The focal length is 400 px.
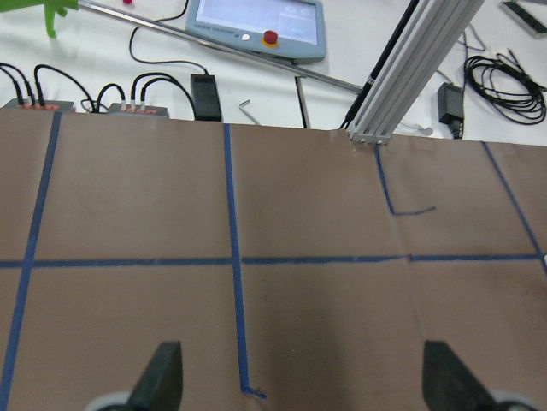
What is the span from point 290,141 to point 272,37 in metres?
0.290

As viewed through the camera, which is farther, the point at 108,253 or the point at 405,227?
the point at 405,227

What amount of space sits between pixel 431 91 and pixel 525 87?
0.963 feet

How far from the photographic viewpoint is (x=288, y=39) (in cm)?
83.9

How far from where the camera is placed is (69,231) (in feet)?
1.581

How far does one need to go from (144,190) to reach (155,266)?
0.110 metres

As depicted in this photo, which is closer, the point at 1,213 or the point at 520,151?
the point at 1,213

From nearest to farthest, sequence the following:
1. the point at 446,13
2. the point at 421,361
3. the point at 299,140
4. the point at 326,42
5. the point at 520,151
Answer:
the point at 446,13, the point at 421,361, the point at 299,140, the point at 520,151, the point at 326,42

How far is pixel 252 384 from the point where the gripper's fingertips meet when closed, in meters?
0.316

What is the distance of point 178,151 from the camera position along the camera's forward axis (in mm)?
575

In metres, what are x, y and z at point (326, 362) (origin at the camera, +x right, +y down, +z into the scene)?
(0.060, 0.185, 0.471)

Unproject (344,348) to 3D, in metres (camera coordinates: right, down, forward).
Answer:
(0.085, 0.173, 0.485)

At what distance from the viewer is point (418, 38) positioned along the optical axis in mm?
488

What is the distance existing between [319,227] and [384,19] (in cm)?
73.3

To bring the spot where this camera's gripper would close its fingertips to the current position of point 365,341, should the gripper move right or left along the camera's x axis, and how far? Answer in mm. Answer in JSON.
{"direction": "right", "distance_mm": 100}

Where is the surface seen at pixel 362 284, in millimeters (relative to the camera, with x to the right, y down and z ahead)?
(117, 104, 534)

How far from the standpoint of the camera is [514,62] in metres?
1.045

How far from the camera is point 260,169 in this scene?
0.591m

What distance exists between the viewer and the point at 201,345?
1.476 ft

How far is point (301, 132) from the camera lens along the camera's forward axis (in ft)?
2.121

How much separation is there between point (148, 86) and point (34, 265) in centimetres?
35.3

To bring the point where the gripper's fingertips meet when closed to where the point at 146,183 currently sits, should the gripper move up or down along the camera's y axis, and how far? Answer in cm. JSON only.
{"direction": "up", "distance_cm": 8.9}

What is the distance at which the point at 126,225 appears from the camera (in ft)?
1.645

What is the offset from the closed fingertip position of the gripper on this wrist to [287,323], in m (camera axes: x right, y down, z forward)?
(0.002, 0.084, 0.325)

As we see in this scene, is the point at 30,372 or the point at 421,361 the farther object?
the point at 421,361

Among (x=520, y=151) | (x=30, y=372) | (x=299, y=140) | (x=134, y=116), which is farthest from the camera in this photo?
(x=520, y=151)

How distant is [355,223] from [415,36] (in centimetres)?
25.7
